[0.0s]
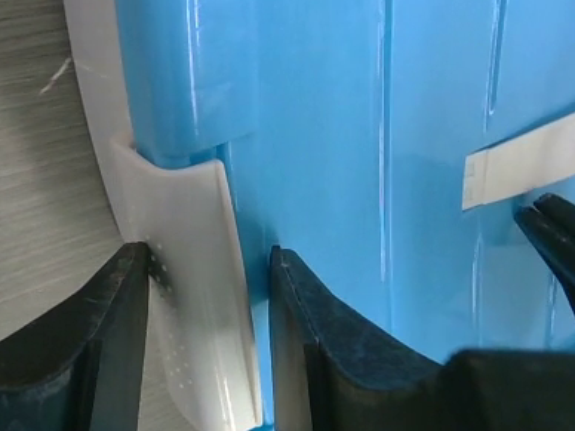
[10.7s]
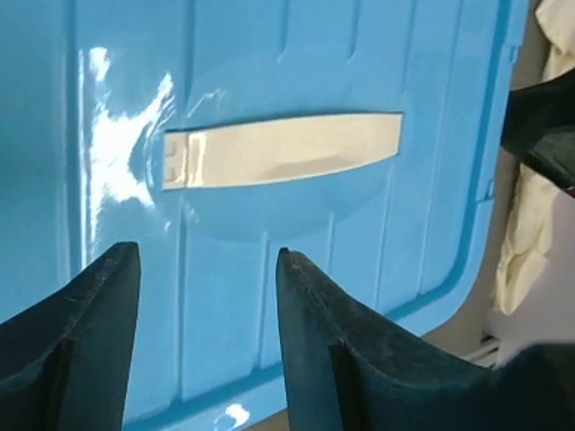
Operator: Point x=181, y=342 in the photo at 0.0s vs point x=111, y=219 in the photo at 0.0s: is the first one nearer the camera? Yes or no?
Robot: Yes
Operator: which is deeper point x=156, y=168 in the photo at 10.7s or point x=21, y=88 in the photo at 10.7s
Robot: Point x=156, y=168 in the photo at 10.7s
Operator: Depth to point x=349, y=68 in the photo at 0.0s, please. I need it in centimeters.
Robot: 14.4 cm
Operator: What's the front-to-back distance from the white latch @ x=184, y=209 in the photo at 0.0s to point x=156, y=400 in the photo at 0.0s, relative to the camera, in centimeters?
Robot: 25.7 cm
